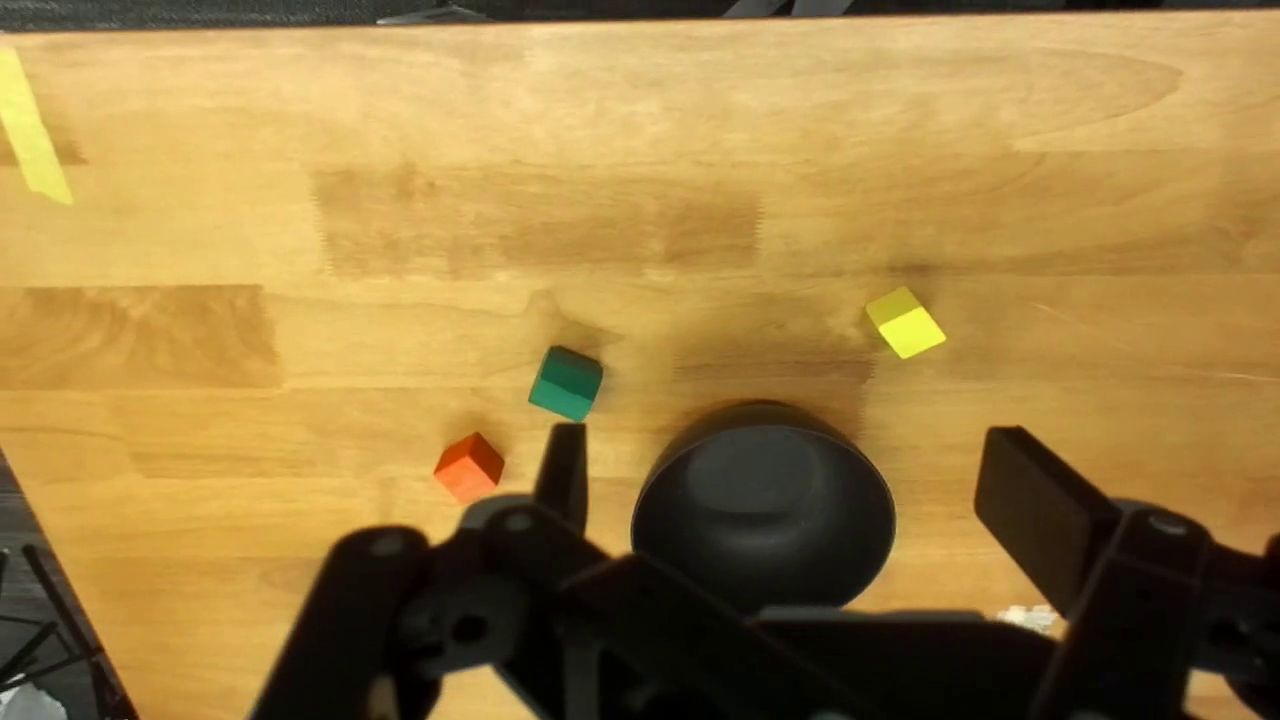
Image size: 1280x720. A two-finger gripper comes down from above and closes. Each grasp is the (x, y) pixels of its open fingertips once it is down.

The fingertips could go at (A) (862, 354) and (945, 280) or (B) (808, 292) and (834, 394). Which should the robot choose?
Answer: A

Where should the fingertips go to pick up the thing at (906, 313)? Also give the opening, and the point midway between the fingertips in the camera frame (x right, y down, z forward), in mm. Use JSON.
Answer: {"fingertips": [[864, 338], [937, 294]], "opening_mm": 51, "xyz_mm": [162, -31, 464]}

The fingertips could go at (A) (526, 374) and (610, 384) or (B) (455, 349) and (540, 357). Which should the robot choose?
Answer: A

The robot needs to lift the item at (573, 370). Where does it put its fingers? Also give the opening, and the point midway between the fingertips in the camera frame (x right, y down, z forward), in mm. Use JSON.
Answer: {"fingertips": [[523, 362], [614, 384]], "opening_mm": 62, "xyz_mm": [-50, 6, 489]}

